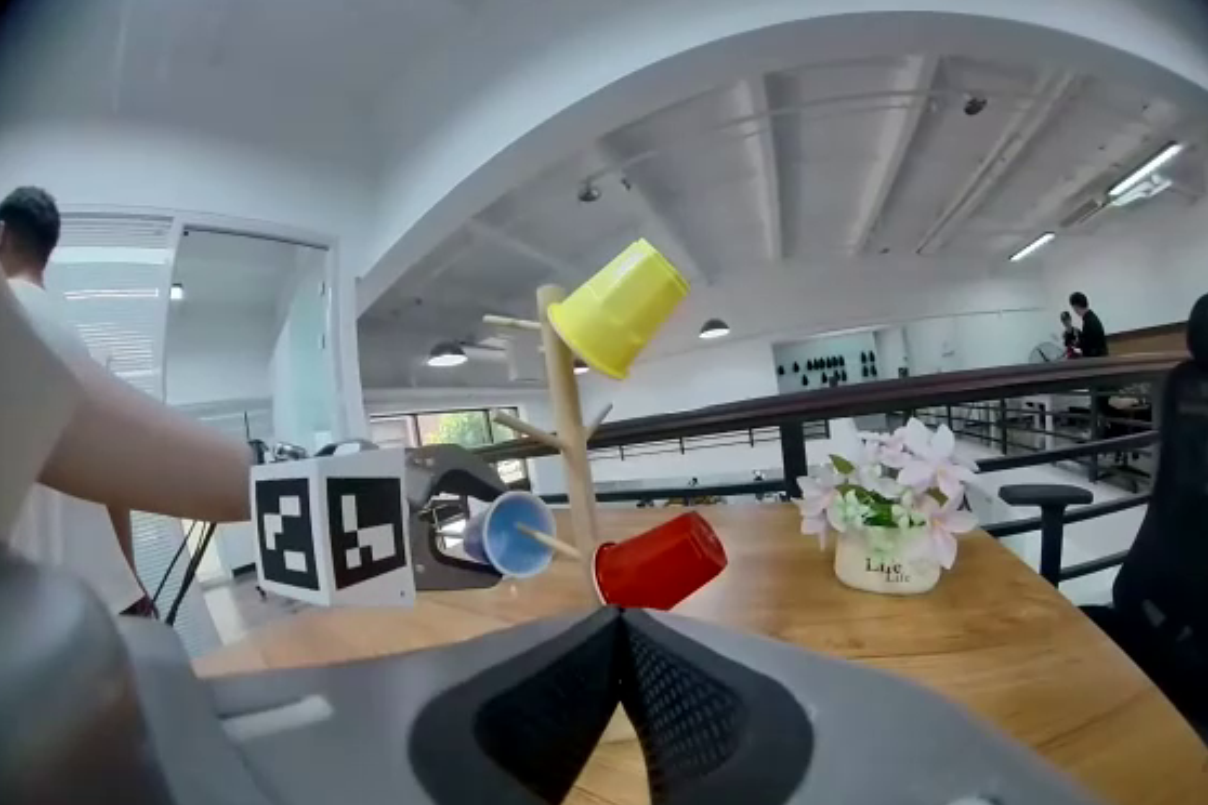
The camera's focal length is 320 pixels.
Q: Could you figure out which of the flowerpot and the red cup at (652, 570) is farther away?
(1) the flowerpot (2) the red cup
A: 1
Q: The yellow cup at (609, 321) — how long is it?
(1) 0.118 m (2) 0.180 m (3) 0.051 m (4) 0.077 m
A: 4
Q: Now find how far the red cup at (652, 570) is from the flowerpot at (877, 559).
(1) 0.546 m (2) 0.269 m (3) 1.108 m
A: 2
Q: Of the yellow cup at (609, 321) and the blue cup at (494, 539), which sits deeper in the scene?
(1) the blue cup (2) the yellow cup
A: 1
